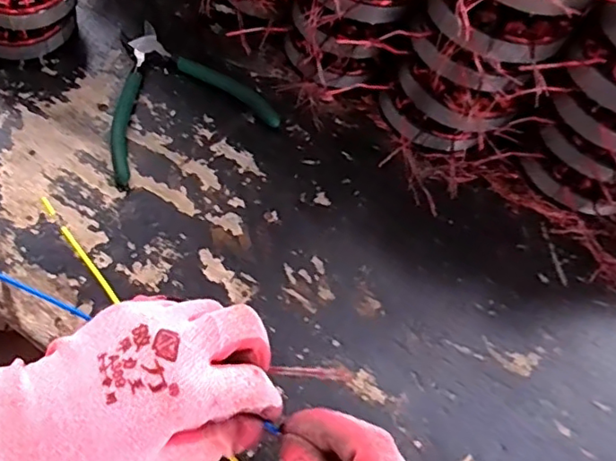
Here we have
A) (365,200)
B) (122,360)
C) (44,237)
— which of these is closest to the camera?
(122,360)

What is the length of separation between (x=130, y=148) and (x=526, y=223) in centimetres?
29.6

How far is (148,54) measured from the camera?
0.429 m

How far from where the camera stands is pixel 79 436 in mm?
236

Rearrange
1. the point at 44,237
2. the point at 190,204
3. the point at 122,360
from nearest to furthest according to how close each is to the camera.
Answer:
the point at 122,360, the point at 44,237, the point at 190,204

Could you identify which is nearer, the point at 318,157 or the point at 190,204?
the point at 190,204

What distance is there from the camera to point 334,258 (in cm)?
40.9

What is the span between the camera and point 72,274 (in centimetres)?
35.4

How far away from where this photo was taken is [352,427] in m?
0.277

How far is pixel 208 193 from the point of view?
15.88 inches

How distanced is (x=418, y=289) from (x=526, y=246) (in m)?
0.089

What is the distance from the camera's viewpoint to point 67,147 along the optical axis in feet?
1.276

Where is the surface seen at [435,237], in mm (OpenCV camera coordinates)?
(85, 2, 436)

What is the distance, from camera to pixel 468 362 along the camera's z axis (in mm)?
405

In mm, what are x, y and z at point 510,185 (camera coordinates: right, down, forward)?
(146, -37, 468)

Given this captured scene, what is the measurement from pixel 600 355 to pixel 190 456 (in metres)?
0.284

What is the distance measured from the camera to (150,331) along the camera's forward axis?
0.262 metres

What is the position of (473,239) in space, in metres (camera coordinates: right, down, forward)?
(0.112, 0.003, 0.441)

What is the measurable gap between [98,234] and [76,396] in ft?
0.495

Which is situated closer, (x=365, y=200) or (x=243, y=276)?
(x=243, y=276)

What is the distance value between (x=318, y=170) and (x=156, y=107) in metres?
0.136

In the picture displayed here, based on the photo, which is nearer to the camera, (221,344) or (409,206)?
(221,344)

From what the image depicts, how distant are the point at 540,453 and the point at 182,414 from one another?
0.239m
